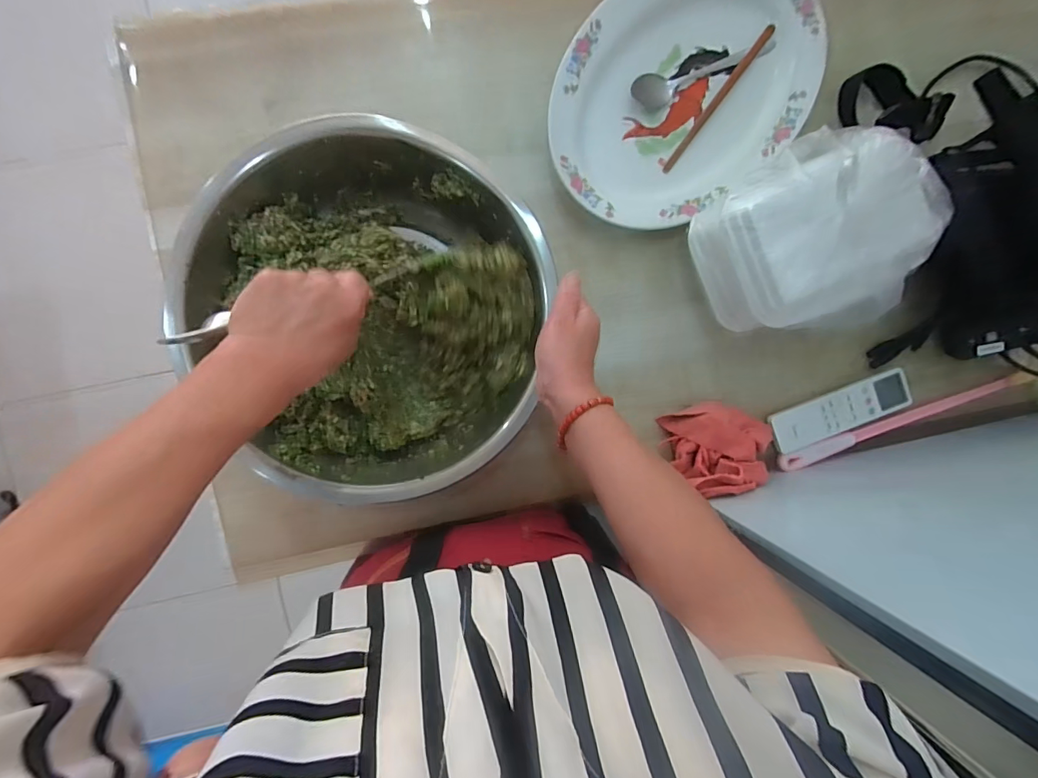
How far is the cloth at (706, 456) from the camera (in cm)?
52.5
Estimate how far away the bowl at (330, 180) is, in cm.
46.8
